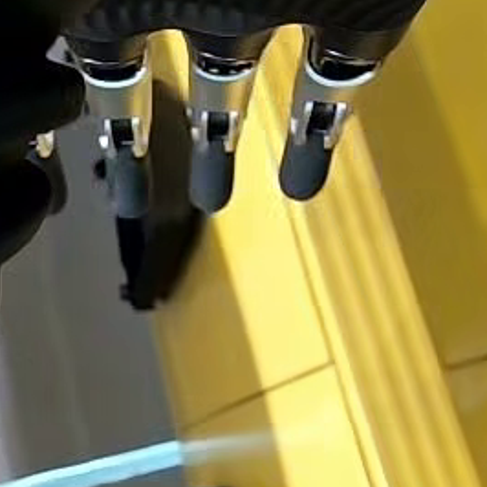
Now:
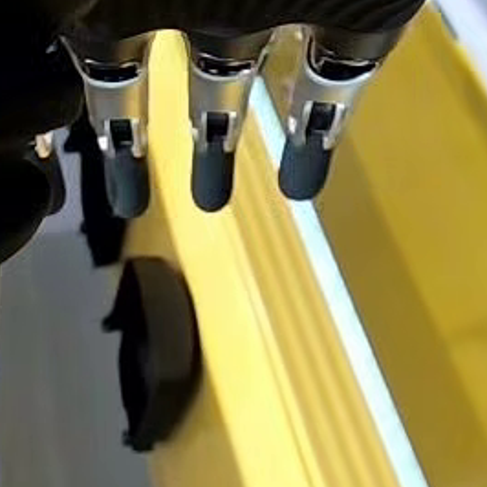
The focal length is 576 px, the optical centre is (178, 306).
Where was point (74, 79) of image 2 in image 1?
on the gripper
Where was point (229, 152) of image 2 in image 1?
on the gripper
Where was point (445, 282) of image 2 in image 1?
[474, 127]
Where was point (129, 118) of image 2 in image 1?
on the gripper
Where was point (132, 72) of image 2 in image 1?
on the gripper
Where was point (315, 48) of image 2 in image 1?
on the gripper
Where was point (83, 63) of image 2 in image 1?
on the gripper
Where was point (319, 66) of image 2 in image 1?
on the gripper
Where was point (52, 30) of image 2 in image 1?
on the gripper
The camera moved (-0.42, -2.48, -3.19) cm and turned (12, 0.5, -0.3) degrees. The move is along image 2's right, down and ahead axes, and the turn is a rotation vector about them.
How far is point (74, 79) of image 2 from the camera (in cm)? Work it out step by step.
Same point in image 1: it moves with the camera, so can't triangulate
Depth by eye ≈ 6.4 cm
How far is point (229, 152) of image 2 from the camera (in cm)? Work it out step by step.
Same point in image 1: it moves with the camera, so can't triangulate
Depth by eye ≈ 16.5 cm
